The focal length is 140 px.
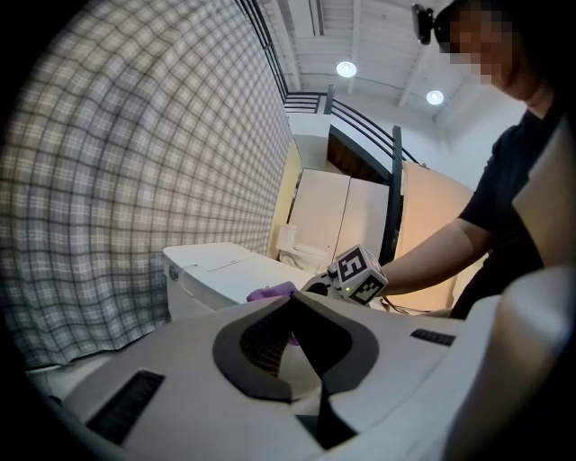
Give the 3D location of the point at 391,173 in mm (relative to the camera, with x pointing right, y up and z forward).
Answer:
(2004, 1097, 2207)

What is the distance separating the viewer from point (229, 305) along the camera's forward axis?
269 mm

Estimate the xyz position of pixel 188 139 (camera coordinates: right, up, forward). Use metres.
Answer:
(-0.413, 0.369, 0.421)

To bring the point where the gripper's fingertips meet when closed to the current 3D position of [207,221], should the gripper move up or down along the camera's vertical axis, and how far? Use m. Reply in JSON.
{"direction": "up", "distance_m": 0.095}

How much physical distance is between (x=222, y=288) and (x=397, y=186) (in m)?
2.92

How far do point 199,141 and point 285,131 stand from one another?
3.742ft

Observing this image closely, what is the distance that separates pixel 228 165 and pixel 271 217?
2.964ft

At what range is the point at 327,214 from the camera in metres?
2.21

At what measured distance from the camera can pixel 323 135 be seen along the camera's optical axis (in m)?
2.31

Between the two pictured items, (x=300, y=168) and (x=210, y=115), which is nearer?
(x=210, y=115)

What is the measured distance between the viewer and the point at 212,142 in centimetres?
54.2

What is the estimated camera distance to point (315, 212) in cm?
224.8

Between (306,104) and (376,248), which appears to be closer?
(376,248)

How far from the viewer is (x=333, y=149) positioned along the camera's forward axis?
2923 mm

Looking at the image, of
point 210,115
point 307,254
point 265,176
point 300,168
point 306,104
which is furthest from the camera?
point 306,104

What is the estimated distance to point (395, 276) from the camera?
0.22 metres

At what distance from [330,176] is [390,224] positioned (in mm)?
1337

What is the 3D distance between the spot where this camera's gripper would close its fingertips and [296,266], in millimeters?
1715

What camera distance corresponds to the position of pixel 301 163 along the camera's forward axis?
2262 millimetres

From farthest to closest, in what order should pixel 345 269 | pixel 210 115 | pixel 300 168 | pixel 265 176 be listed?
1. pixel 300 168
2. pixel 265 176
3. pixel 210 115
4. pixel 345 269

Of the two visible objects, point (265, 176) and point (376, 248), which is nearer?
point (265, 176)

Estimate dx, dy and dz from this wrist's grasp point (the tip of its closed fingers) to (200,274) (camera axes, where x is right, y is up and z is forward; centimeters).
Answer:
(-24.3, -6.6, 20.1)

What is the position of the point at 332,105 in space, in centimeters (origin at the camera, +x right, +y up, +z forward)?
(100.3, 286.6, 244.1)

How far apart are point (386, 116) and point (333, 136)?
1498mm

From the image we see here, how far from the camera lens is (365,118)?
7.424 ft

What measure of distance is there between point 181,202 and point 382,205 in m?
2.60

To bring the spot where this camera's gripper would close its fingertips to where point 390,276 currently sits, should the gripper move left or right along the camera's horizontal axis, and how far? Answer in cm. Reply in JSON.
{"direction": "right", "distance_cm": 19.0}
